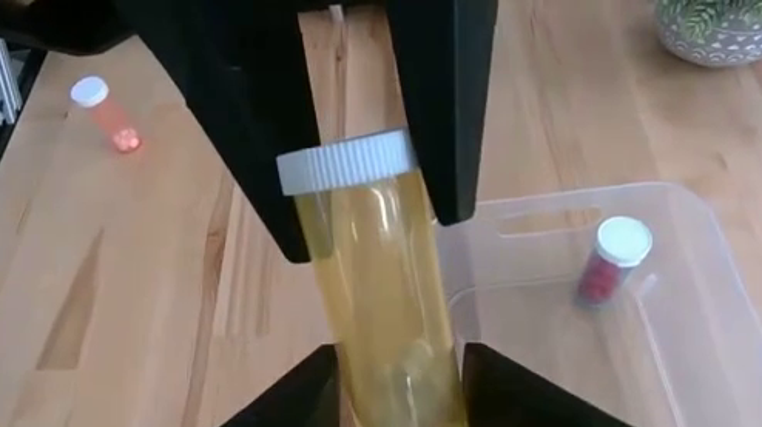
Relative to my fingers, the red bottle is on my right.
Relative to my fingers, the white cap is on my left.
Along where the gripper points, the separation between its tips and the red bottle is 6.1 inches.
